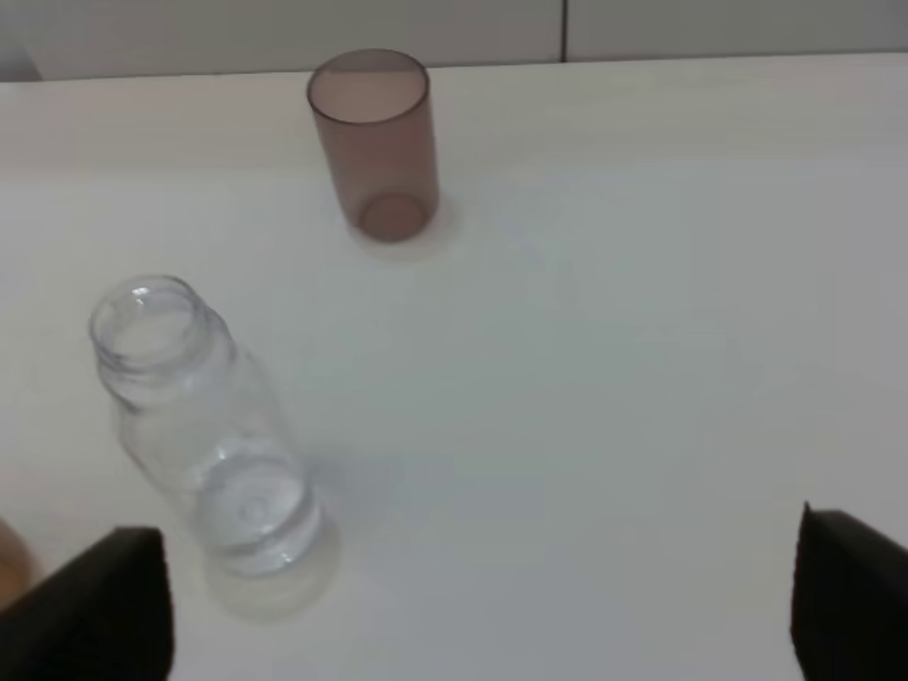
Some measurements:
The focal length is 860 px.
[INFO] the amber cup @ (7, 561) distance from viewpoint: 41.3 cm
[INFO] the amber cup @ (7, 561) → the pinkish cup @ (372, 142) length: 28.5 cm
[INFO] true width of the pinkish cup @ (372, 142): 6.6 cm
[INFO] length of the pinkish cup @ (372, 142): 11.8 cm
